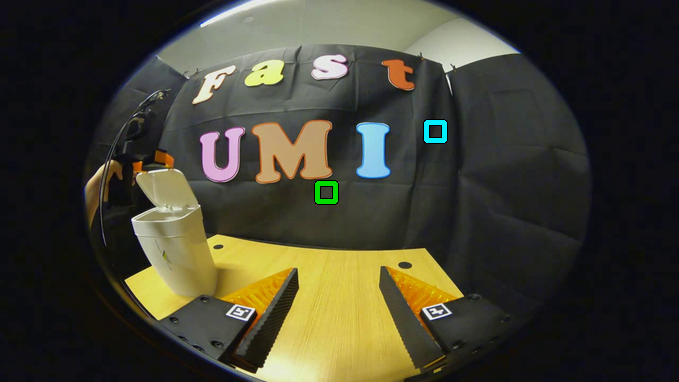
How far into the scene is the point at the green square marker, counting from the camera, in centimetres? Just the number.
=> 78.2
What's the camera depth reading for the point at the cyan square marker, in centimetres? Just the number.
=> 71.9
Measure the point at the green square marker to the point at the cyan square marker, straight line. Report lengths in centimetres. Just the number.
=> 67.3
